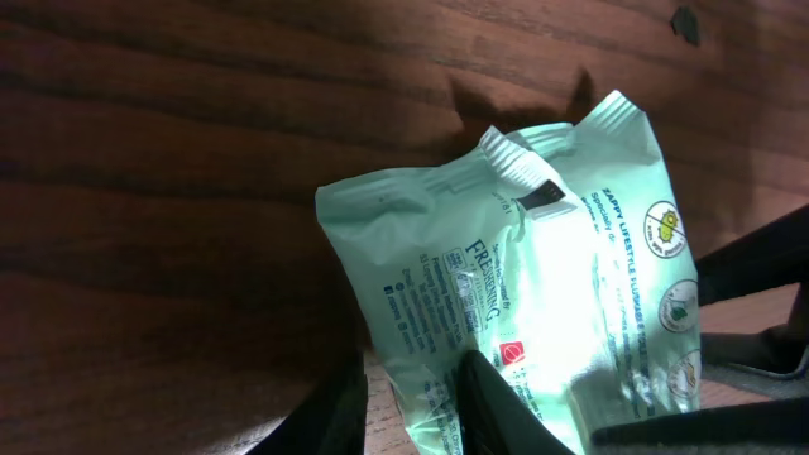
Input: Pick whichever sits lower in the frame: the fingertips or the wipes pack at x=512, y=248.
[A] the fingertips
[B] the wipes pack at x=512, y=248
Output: A
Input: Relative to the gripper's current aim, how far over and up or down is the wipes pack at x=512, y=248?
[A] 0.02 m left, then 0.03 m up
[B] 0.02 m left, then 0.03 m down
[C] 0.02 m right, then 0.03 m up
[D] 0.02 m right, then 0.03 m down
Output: C
